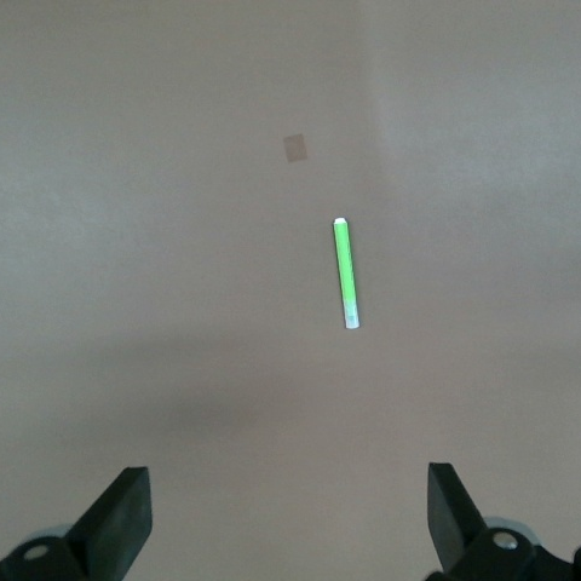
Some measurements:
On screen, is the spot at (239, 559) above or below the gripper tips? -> below
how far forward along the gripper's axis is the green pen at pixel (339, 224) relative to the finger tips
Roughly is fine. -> 0.40 meters
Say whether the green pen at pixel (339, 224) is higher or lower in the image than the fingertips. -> higher
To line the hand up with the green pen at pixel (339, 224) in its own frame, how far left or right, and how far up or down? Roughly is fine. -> right: 0.03 meters, up: 0.11 meters
